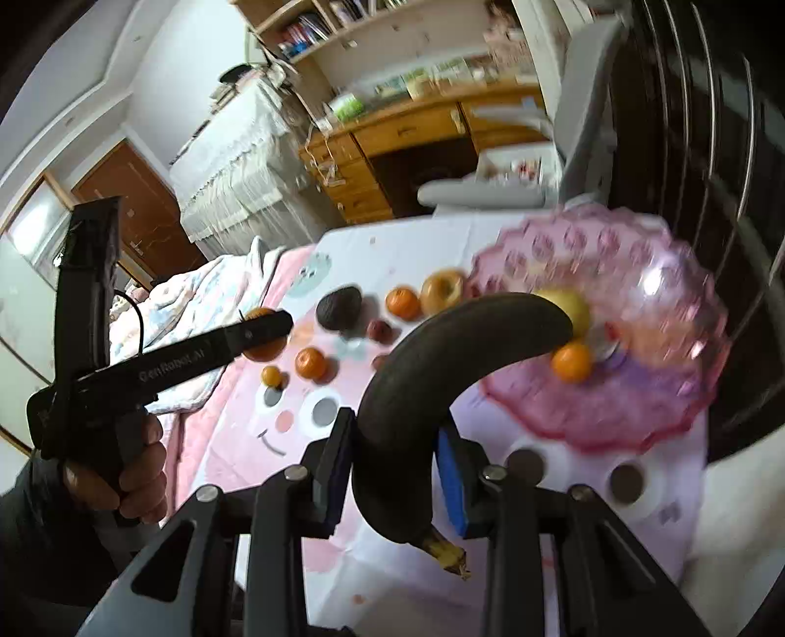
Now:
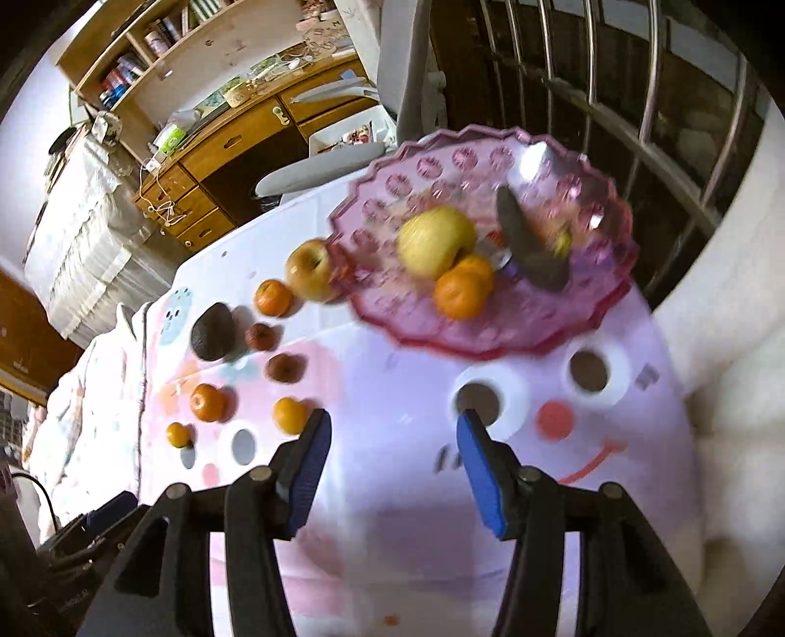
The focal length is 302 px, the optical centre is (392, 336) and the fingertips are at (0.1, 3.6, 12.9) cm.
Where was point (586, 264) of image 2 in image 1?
[669, 388]
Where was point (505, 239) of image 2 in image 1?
[616, 333]
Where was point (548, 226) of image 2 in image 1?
[657, 336]
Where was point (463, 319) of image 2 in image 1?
[547, 394]
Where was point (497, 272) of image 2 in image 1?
[595, 364]
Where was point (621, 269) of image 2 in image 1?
[691, 409]
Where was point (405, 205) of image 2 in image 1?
[543, 269]
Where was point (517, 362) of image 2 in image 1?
[570, 451]
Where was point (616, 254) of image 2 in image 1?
[699, 390]
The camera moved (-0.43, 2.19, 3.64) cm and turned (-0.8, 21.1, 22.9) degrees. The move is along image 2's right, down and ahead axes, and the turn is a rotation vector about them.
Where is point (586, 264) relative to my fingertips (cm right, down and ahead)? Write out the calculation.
Match in image 1: (669, 388)
Lens distortion: too large to triangulate
Estimated depth: about 21.6 cm
Right of the camera: about 16.7 cm
Down from the camera: about -6.2 cm
Offset = (right, down, depth) - fingertips = (16.7, -6.2, 21.6) - (0.1, 3.6, 12.9) = (16.6, -9.8, 8.7) cm
If I closed now, would that point be between the fingertips? no
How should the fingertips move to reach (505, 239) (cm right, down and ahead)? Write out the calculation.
Match in image 1: (616, 333)
Lens distortion: too large to triangulate
Estimated depth: about 26.4 cm
Right of the camera: about 10.8 cm
Down from the camera: about -9.3 cm
Offset = (right, down, depth) - fingertips = (10.8, -9.3, 26.4) - (0.1, 3.6, 12.9) = (10.7, -12.9, 13.5) cm
If I closed now, would that point be between the fingertips? no
